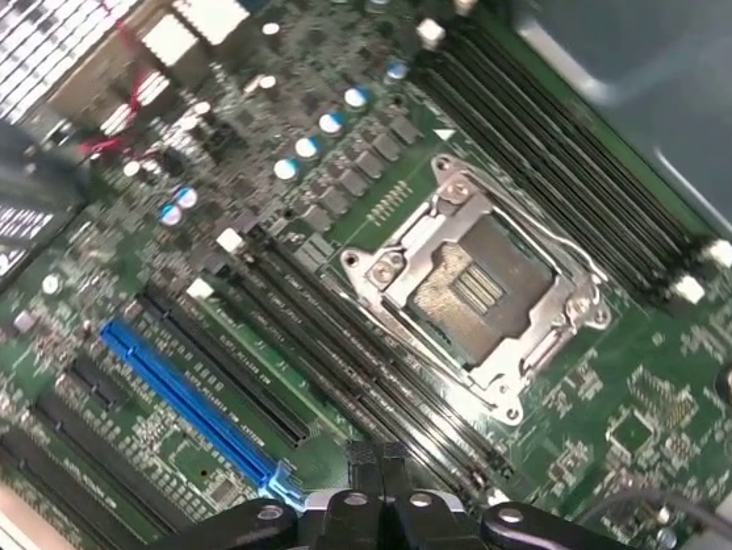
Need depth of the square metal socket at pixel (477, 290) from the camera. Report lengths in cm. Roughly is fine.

about 22 centimetres

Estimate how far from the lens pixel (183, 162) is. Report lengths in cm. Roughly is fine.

about 21 centimetres

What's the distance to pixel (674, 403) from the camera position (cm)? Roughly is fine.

about 23 centimetres

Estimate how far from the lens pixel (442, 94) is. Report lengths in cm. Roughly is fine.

about 22 centimetres

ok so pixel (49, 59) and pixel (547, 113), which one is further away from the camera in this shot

pixel (547, 113)

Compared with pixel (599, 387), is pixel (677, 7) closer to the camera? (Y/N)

Y

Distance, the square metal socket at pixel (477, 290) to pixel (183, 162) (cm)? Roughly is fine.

about 14 centimetres

